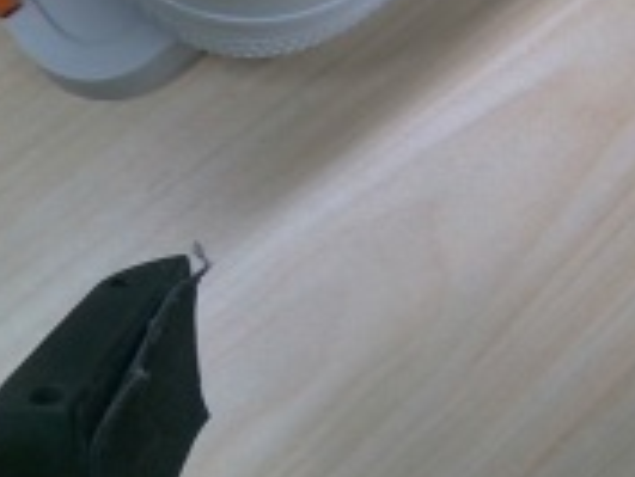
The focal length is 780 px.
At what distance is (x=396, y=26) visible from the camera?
0.641ft

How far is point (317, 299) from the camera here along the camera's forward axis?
185mm

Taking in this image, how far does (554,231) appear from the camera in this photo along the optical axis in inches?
7.24

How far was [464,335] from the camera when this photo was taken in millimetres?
181

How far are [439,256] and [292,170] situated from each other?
0.04 m

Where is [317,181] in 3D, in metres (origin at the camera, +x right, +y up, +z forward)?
(0.000, 0.014, 0.190)

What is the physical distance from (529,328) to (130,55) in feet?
0.37

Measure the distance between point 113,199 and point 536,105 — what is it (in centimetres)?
10.6

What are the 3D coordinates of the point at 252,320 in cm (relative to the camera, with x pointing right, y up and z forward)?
(-1.5, -2.0, 18.5)

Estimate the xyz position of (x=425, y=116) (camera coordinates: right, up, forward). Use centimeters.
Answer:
(2.7, 3.0, 19.1)

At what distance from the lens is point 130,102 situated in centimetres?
19.6

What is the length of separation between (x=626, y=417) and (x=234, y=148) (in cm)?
11.3

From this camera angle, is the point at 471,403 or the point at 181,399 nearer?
the point at 181,399

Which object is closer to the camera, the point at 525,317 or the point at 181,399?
the point at 181,399

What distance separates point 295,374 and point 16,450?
116mm

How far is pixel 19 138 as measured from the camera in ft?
0.64

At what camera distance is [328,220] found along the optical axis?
18.8cm

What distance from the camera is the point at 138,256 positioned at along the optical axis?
189 millimetres

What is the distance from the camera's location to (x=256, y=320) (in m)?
0.18

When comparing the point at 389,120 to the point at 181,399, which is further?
the point at 389,120

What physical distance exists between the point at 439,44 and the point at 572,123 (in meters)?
0.04
